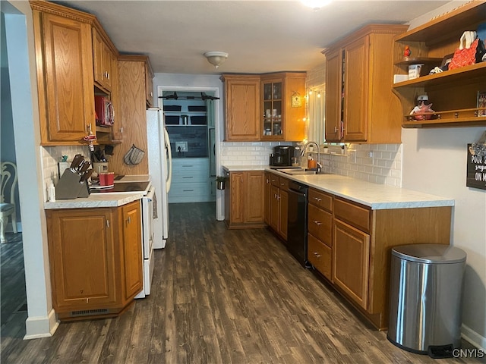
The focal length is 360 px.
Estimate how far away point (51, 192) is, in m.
2.61
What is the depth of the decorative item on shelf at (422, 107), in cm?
271.1
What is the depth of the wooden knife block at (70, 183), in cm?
268.0
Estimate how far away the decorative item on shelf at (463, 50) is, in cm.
218.8
